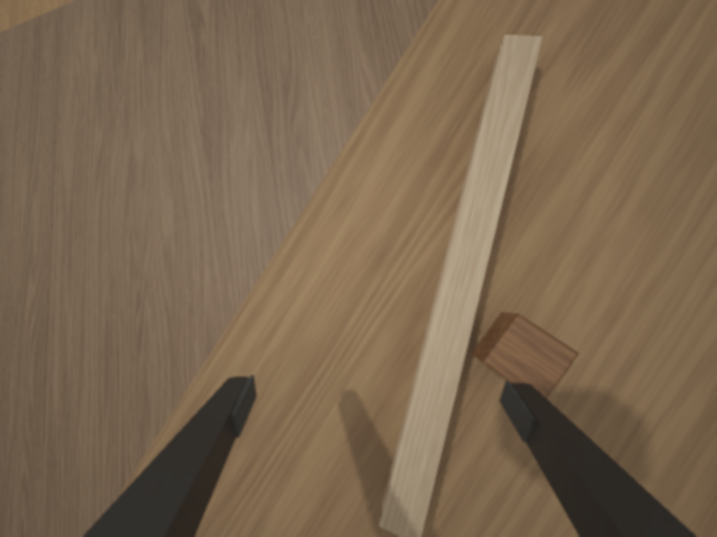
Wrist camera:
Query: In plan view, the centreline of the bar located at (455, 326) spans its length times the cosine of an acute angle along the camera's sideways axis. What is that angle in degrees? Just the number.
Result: 74
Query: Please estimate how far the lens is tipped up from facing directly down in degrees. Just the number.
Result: 13
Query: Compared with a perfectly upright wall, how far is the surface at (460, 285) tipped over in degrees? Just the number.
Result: 90
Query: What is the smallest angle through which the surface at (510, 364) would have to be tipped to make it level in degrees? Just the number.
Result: 0
